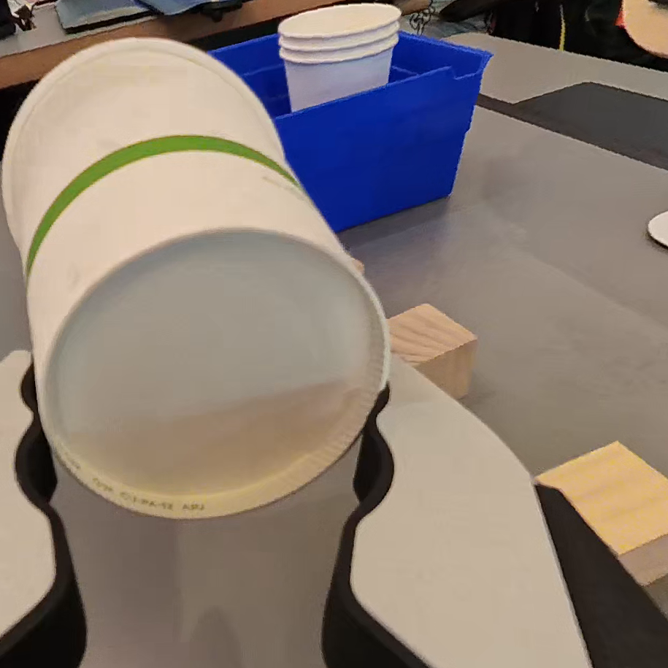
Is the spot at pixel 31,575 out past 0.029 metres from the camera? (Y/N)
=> Y.
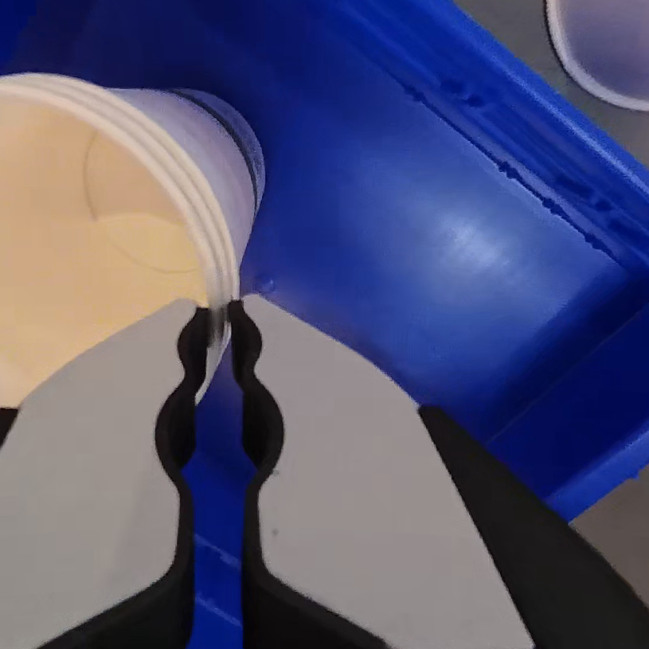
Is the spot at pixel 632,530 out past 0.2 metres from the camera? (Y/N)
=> Y.
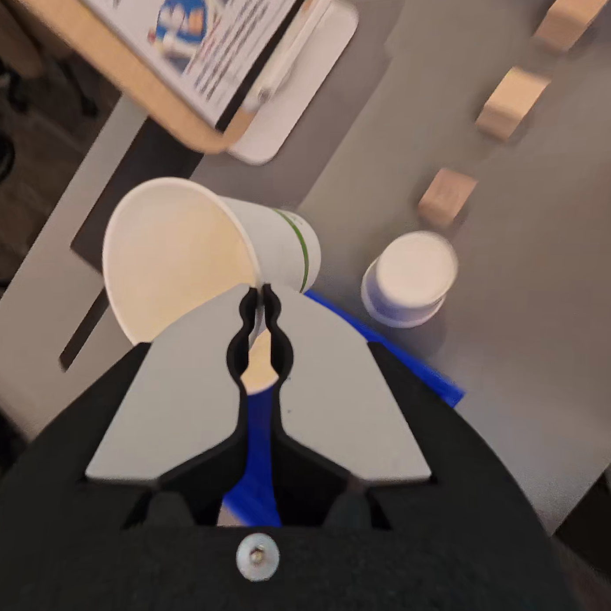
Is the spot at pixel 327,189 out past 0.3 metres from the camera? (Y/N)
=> Y.
